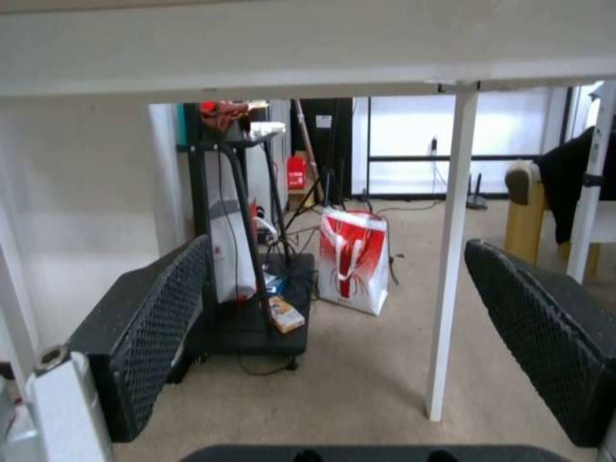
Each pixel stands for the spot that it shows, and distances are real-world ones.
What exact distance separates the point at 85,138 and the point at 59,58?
2.433ft

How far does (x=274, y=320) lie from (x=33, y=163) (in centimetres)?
80.3

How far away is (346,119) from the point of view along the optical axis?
9.091 ft

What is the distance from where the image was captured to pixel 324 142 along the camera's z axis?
2757mm

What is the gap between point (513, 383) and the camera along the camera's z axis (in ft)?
3.263

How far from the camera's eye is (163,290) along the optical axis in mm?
86

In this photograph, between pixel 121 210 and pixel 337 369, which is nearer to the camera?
pixel 121 210

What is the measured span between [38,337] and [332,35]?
4.109 feet

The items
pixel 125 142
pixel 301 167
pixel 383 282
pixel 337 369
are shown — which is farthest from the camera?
pixel 301 167

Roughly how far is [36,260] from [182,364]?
1.649 feet

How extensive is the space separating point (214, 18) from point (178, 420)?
908 millimetres

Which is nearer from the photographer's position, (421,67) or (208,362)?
(421,67)

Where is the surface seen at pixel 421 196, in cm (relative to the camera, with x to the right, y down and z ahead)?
(105.6, -24.9, 296.1)

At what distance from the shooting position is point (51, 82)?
0.259 metres

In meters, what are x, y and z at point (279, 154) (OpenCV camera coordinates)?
(-0.223, -0.425, 2.308)

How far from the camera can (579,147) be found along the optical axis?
1478 millimetres

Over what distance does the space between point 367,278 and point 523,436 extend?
0.632 metres

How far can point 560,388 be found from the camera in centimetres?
7.8

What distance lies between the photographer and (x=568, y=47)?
220mm

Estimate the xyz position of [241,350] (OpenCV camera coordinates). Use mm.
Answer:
(-229, 298, 1050)

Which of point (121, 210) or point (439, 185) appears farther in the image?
point (439, 185)

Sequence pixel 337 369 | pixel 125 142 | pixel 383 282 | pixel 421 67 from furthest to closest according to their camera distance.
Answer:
pixel 383 282
pixel 337 369
pixel 125 142
pixel 421 67

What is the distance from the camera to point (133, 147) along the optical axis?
86.1cm
